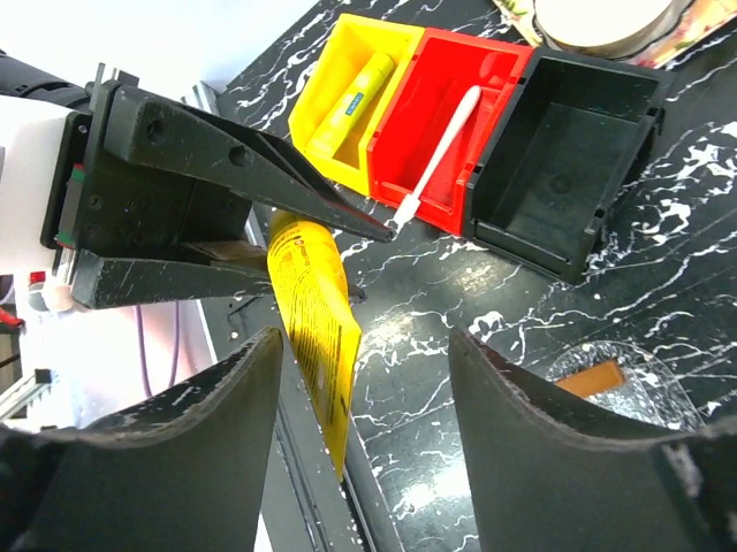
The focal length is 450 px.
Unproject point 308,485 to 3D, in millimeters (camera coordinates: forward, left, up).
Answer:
(523, 76, -239)

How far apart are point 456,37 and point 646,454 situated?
483 millimetres

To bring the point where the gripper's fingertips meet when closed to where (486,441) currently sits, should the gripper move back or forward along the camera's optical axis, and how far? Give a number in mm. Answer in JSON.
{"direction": "back", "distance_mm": 49}

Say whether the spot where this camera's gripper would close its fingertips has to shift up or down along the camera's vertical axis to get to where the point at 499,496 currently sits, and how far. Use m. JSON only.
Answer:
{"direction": "down", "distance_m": 0.024}

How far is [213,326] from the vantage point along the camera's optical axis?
62.9 centimetres

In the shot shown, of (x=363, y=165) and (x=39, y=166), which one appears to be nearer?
(x=39, y=166)

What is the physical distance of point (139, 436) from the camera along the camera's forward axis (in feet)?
0.21

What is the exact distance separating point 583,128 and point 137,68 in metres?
0.65

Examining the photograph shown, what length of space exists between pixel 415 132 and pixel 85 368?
66.8cm

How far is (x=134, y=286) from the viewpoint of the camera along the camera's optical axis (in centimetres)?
16.8

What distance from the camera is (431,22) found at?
55.9 cm

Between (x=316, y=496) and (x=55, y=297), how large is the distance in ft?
1.94

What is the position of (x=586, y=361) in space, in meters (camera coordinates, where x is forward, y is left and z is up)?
(0.413, -0.197, -0.075)

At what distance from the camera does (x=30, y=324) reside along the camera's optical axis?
0.86 m

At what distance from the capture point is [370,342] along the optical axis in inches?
20.52

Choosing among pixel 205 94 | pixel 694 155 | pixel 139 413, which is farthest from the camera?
pixel 205 94

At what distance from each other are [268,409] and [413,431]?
382 mm

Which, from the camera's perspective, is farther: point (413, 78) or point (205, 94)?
point (205, 94)

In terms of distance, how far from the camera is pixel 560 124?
18.07 inches

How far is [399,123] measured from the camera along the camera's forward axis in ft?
1.60

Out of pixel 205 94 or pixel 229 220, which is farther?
pixel 205 94

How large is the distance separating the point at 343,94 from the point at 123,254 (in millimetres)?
438

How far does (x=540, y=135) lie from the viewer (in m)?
0.47

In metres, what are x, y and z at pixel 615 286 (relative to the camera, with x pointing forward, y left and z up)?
(0.413, -0.224, -0.006)

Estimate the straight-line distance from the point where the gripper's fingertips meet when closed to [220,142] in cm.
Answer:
9.1

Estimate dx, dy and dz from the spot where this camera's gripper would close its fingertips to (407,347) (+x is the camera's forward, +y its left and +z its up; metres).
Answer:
(0.349, -0.039, -0.055)

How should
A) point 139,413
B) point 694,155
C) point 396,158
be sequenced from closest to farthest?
point 139,413
point 694,155
point 396,158
